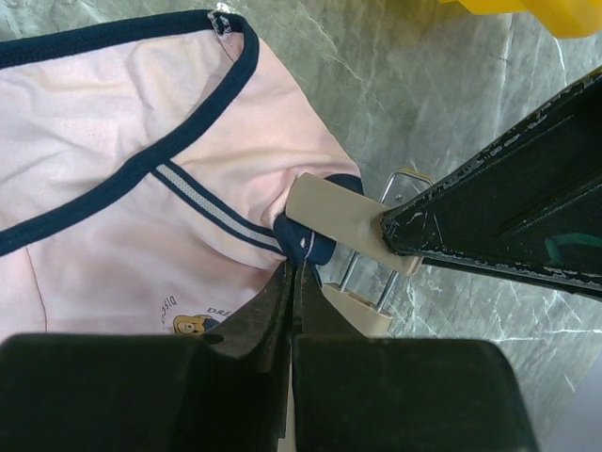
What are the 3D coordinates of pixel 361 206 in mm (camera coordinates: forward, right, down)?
(146, 21, -7)

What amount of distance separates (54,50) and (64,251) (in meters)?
0.072

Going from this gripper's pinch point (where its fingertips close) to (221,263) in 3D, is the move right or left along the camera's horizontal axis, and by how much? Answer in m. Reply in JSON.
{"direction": "left", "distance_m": 0.033}

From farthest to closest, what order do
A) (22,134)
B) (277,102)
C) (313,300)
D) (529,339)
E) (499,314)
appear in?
(529,339) > (499,314) > (277,102) > (22,134) > (313,300)

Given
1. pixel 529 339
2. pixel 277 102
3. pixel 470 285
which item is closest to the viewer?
pixel 277 102

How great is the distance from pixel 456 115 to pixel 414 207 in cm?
12.1

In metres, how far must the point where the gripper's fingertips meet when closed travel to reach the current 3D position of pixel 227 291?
0.041

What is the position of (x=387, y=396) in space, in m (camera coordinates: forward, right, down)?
(0.031, 0.007, 0.014)

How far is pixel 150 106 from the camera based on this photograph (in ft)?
0.452

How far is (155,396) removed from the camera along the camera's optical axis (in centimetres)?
3.1

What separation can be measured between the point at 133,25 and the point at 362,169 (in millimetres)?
123

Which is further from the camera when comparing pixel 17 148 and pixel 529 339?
pixel 529 339

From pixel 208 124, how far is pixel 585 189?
12.9 centimetres

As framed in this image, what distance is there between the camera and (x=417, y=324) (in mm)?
272

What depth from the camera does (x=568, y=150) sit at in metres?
0.106

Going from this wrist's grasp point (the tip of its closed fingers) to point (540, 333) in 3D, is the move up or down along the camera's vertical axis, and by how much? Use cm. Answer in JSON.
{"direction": "down", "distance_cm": 9.4}

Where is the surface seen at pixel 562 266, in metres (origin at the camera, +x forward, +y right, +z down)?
(0.105, 0.073, 0.012)

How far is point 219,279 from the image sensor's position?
168 millimetres

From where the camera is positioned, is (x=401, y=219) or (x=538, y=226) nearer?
(x=538, y=226)

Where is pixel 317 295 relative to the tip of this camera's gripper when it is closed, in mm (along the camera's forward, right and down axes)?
(-44, 8, 2)

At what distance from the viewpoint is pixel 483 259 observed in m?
0.115

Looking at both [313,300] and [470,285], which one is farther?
[470,285]

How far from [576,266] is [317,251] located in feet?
0.316

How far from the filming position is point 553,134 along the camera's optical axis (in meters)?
0.108

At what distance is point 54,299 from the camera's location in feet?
0.473

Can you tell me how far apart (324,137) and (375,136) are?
1.67 inches

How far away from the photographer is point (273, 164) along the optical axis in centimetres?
15.7
